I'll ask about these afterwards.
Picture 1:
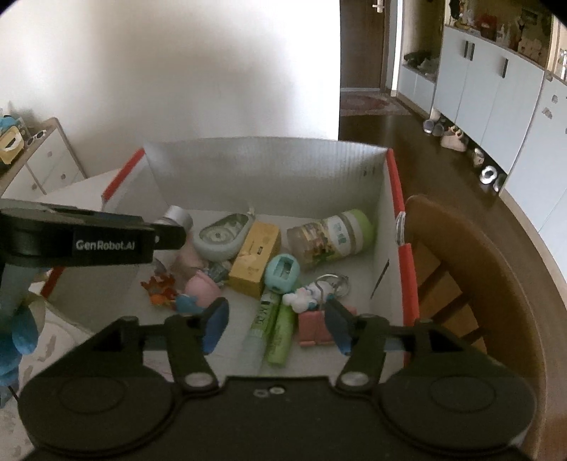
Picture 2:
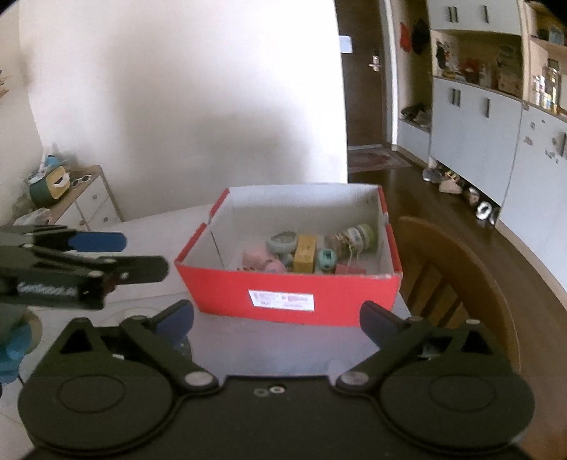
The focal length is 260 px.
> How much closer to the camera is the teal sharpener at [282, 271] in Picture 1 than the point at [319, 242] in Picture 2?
0.246 metres
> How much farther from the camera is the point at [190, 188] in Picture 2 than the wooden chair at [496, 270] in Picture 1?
1.081 metres
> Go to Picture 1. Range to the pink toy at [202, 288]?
0.235 metres
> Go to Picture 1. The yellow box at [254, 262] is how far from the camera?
0.246 metres
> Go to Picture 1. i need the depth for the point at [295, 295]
0.224 metres
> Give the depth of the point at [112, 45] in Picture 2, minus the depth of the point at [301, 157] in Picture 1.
0.521 metres
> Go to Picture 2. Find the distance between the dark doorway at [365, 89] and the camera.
2.463 metres
